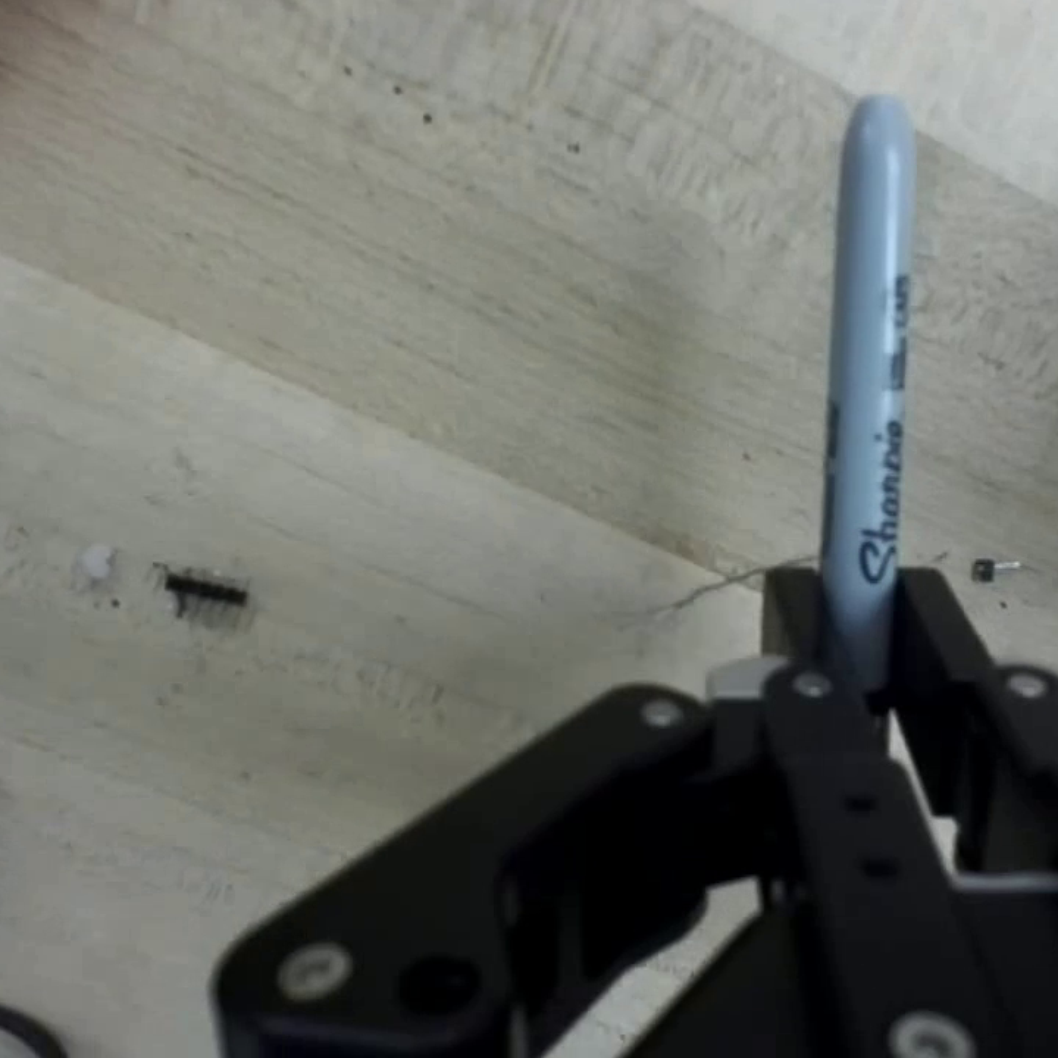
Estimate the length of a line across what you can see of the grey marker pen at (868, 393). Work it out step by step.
True span ~ 1.1 cm
Opposite edges: (827, 392), (903, 395)
Apparent span = sqrt((903 - 827)**2 + (395 - 392)**2) = 76 px
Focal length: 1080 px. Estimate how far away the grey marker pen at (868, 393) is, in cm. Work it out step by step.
Depth = focal length * true span / apparent span = 1080 * 1.1 / 76 = 15.6 cm
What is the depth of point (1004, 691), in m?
0.127
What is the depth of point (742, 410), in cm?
21.2
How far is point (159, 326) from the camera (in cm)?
19.8
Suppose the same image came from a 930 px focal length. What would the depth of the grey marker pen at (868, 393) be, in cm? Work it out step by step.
Depth = focal length * true span / apparent span = 930 * 1.1 / 76 = 13.5 cm
